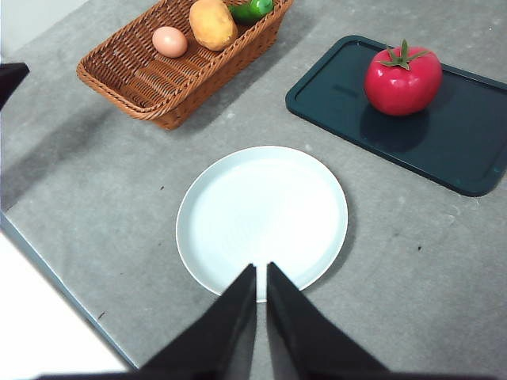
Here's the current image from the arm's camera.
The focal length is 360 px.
Q: Suppose a tracker confused the two and placed the glossy red tomato at (404,78) at the egg at (169,41)'s location. In the image, is its error toward the right or left?
A: Left.
Q: Scanning the photo from its right edge to its left, does the centre come after or before the dark tray at (451,142)?
A: After.
Q: From the camera's angle, does the egg at (169,41) head right if it's pushed away from the glossy red tomato at (404,78)?
A: No.
